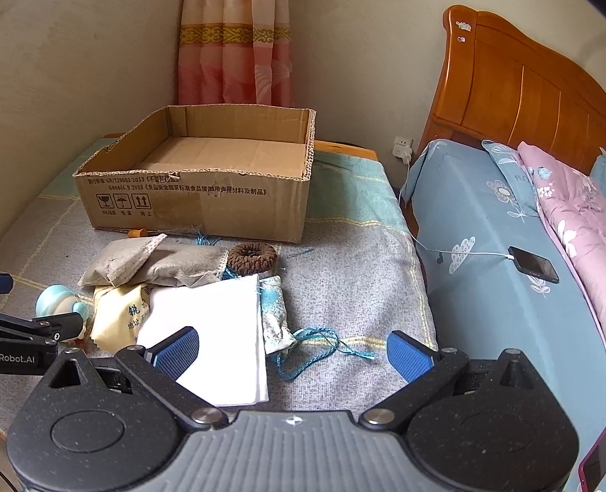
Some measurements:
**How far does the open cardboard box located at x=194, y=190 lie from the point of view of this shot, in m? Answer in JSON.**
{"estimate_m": 0.252}

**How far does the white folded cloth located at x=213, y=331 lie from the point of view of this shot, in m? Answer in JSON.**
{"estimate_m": 0.199}

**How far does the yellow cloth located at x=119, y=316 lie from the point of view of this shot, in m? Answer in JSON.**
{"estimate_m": 0.185}

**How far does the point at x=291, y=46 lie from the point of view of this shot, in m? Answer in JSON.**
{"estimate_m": 0.995}

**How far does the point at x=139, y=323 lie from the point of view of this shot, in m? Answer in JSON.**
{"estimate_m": 0.196}

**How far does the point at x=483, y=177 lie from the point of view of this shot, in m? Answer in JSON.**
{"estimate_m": 0.817}

